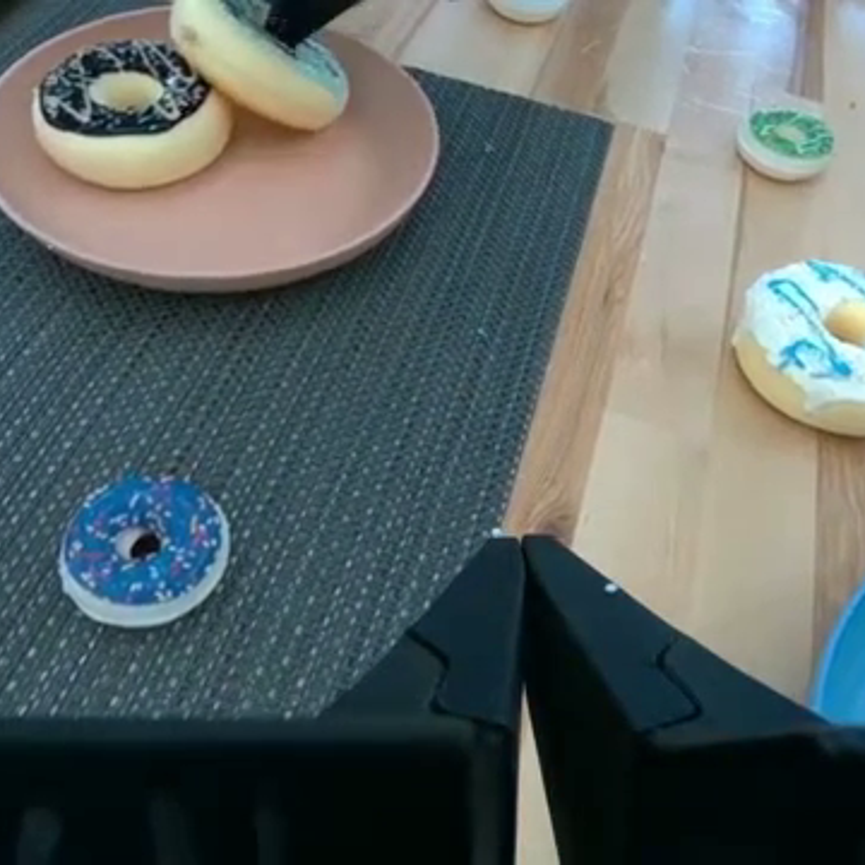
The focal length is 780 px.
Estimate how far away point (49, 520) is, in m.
0.253
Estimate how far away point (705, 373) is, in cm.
32.6
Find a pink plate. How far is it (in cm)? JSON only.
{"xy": [301, 195], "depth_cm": 34.7}
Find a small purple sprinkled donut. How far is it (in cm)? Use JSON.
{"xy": [147, 537], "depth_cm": 24.0}
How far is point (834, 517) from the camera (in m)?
0.292
